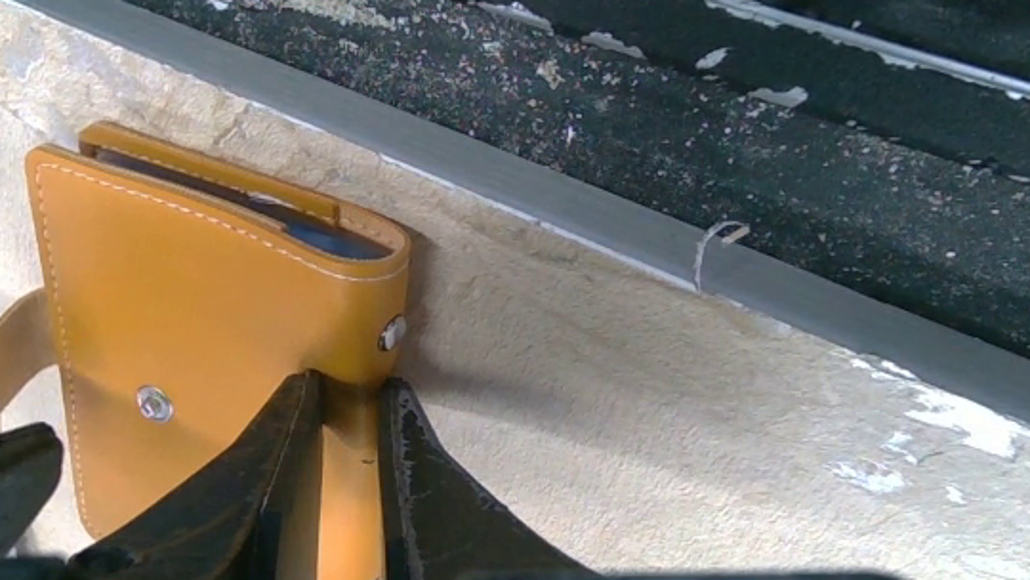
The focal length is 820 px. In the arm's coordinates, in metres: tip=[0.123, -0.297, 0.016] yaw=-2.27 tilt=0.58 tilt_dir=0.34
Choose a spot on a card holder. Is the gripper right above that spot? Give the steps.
Card holder: pixel (224, 277)
Spot straight below the gripper: (378, 366)
Gap right in the picture ~ -0.022 m
Gap up in the picture ~ 0.020 m
Picture right, in the arm's axes = (cos(yaw), sin(yaw)) = (cos(-2.27), sin(-2.27)) = (-0.644, -0.765)
Picture up, in the arm's axes = (-sin(yaw), cos(yaw)) = (0.765, -0.644)
Move = gap right * picture right + gap up * picture up = -0.022 * (-0.644, -0.765) + 0.020 * (0.765, -0.644) = (0.029, 0.004) m
New position = tip + move = (0.123, -0.297) + (0.029, 0.004) = (0.152, -0.293) m
Distance to move = sqrt(0.029**2 + 0.004**2) = 0.029 m
Lined up (within 0.02 m)? 0.029 >= 0.02, so no
